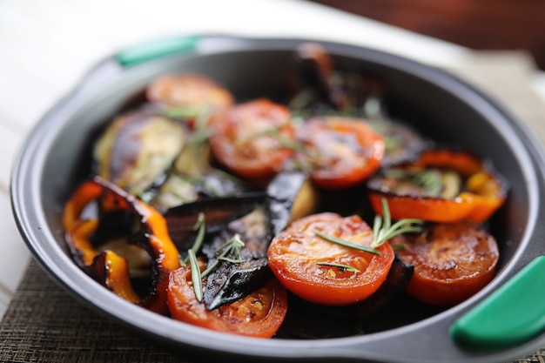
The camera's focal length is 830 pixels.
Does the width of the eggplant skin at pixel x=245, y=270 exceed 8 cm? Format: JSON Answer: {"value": false}
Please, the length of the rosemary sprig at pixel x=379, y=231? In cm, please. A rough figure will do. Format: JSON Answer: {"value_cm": 5}
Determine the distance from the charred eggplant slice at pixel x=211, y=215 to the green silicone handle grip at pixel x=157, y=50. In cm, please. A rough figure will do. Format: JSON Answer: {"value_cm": 14}
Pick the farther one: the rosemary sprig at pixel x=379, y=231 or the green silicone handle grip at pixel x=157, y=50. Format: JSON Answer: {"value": "green silicone handle grip"}
